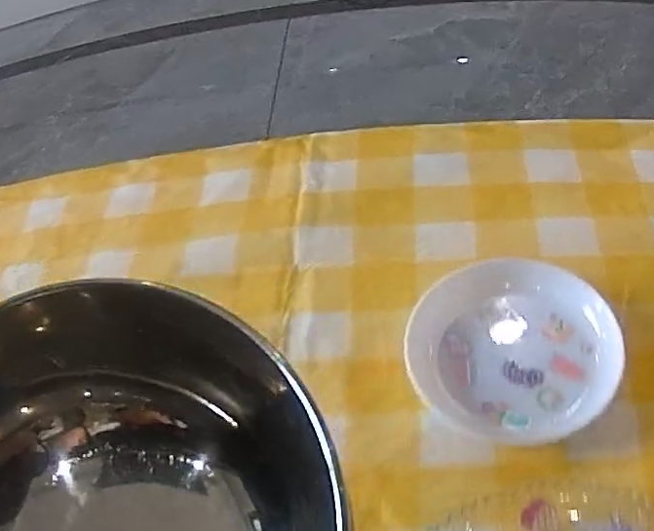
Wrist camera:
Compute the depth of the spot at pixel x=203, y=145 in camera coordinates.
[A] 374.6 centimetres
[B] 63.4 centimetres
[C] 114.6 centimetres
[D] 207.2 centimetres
[C] 114.6 centimetres

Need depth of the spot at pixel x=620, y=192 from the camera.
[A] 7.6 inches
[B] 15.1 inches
[B] 15.1 inches

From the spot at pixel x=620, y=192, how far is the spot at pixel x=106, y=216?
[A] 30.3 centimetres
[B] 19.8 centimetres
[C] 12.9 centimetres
[A] 30.3 centimetres

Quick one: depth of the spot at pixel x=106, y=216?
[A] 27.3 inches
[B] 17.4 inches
[B] 17.4 inches

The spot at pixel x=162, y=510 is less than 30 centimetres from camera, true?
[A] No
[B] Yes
[B] Yes

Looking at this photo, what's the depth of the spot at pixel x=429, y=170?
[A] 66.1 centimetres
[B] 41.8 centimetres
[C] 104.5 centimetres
[B] 41.8 centimetres

